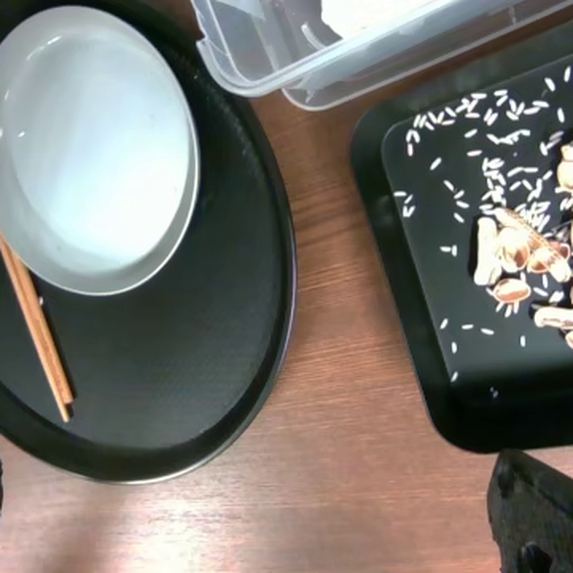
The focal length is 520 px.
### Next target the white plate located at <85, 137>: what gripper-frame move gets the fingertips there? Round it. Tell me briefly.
4 in left, 1 in up and 12 in forward, gripper frame.

